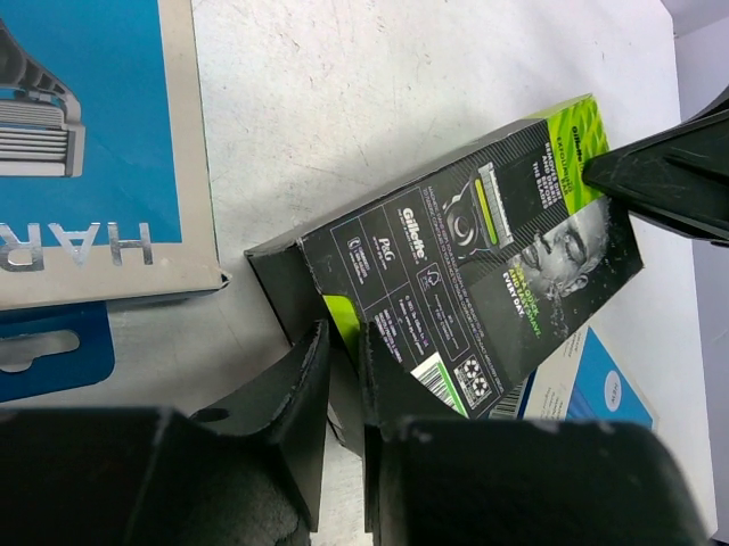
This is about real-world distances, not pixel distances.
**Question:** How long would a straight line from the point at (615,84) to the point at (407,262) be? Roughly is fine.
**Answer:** About 450 millimeters apart.

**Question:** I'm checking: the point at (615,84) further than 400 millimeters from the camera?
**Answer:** yes

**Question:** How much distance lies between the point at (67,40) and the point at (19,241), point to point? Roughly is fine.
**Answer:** I get 57 millimeters.

